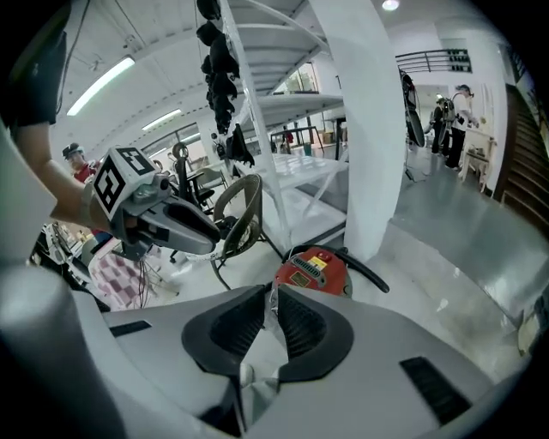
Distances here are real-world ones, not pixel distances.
Please determine how far apart point (285, 294) and point (344, 266) are. Tell me briefly.
Answer: Looks like 445 mm.
Say how far point (325, 193) is from point (303, 105). Tell me briefly.
Answer: approx 788 mm
Which one is deeper in the image, point (241, 195) or point (303, 105)? Tell me briefly.
Answer: Looks like point (241, 195).
Out of point (371, 208) and point (306, 237), which one is the farther away? Tell me briefly.
Answer: It would be point (306, 237).
Measured from the camera, is point (344, 266) farther than point (285, 294)?
Answer: yes
Estimate how far from the lens point (325, 193) is. Tell me briefly.
Answer: I'd say 1181 mm.
